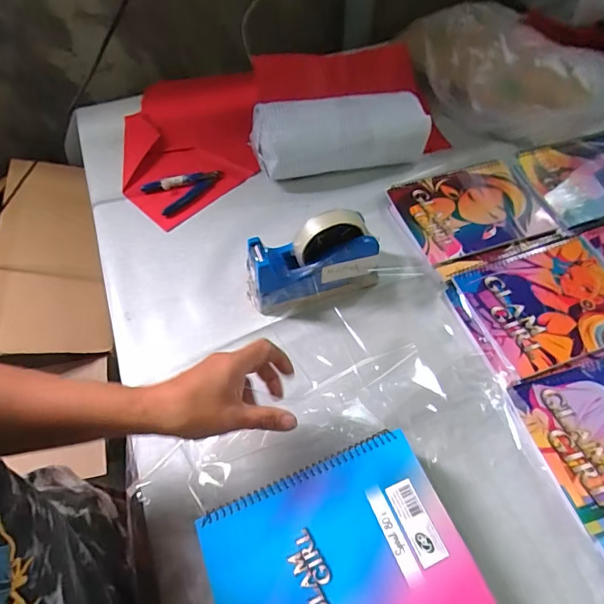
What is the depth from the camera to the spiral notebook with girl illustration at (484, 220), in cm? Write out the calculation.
Edge pixels: (387, 192), (559, 229)
Actual size across the line of sight ≈ 25.0 cm
Apparent size = √((559 - 387)² + (229 - 192)²) = 176 px
Focal length ≈ 420 px
Distance from the camera = focal length × actual size / apparent size = 420 × 25.0 / 176 = 59.7 cm
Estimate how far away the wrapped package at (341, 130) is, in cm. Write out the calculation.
Edge pixels: (250, 143), (432, 122)
Actual size across the line of sight ≈ 28.1 cm
Apparent size = √((432 - 250)² + (143 - 122)²) = 183 px
Distance from the camera = focal length × actual size / apparent size = 420 × 28.1 / 183 = 64.5 cm
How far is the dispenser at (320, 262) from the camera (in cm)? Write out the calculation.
Edge pixels: (248, 282), (377, 239)
Actual size across the line of sight ≈ 16.4 cm
Apparent size = √((377 - 248)² + (282 - 239)²) = 136 px
Distance from the camera = focal length × actual size / apparent size = 420 × 16.4 / 136 = 50.6 cm
